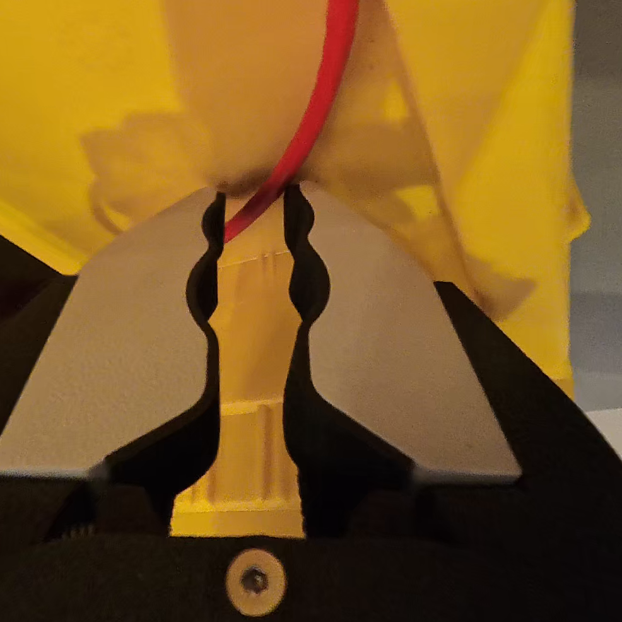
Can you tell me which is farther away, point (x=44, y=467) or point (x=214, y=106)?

point (x=214, y=106)

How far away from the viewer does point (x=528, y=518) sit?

6.6 centimetres

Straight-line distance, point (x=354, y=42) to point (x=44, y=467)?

9.2 centimetres

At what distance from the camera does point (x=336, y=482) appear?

7.8 centimetres

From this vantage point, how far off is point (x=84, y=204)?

14.3 centimetres

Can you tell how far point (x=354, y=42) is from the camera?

9.8 centimetres

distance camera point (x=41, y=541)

5.8 centimetres

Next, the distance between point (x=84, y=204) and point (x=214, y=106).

5.8 centimetres

